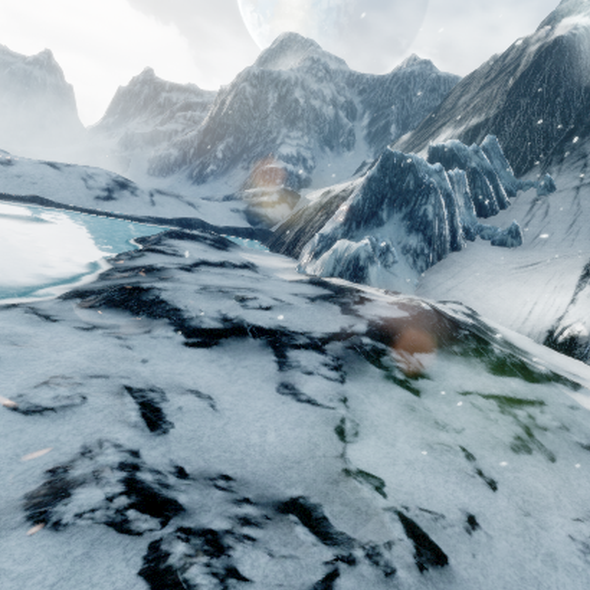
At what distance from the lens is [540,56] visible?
3724 cm

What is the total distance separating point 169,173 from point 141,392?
208 feet

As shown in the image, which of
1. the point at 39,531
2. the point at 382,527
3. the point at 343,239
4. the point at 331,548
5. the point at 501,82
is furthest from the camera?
the point at 501,82

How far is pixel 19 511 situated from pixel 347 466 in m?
3.44

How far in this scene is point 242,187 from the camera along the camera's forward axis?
185ft

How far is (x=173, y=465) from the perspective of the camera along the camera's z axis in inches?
205

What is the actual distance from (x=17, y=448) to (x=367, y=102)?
79.5 meters

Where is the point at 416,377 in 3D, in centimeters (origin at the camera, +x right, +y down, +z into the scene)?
(248, 163, 932)

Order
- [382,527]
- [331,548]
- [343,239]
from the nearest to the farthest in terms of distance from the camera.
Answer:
[331,548], [382,527], [343,239]

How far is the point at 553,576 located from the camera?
4864mm

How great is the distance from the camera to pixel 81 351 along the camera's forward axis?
8.05m

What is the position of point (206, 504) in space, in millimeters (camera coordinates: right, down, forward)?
(-796, 1908, 4564)

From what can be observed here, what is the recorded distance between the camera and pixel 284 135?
209 ft

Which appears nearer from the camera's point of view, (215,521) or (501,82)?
(215,521)

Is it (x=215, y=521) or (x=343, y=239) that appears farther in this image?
(x=343, y=239)

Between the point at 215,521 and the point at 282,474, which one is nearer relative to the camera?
the point at 215,521

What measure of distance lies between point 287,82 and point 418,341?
218ft

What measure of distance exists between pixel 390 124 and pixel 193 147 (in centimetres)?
3019

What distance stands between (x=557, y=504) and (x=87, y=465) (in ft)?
19.1

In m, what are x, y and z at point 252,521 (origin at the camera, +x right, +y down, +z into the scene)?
(-0.36, 2.00, 4.40)

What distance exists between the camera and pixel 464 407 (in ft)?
28.0

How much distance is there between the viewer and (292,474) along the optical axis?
5.58 m

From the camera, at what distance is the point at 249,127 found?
214ft
